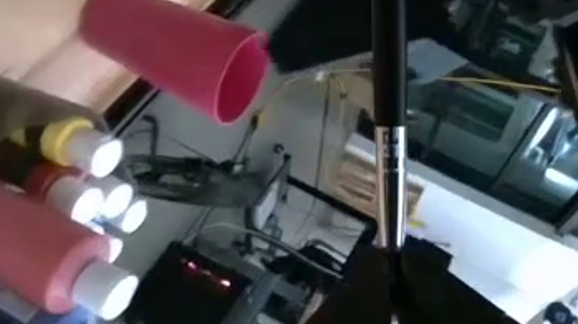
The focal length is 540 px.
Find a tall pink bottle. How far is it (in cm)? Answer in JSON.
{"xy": [7, 233], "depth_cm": 29.0}
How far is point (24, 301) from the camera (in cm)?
29.8
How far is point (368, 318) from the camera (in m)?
0.07
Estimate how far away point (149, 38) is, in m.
0.39
